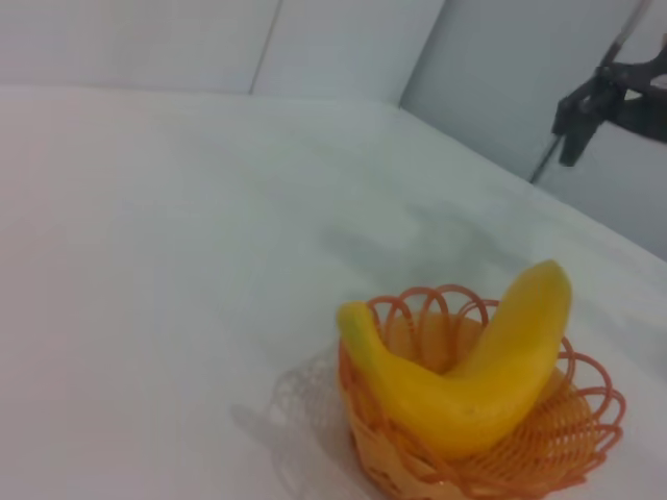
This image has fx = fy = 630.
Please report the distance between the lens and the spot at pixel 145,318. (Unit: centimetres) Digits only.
32.3

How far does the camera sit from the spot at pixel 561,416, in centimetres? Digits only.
35.4

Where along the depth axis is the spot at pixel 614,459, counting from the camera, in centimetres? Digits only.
38.7

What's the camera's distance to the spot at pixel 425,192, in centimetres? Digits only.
68.3

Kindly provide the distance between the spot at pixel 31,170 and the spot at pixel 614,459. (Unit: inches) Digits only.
15.7

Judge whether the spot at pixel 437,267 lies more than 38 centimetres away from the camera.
yes

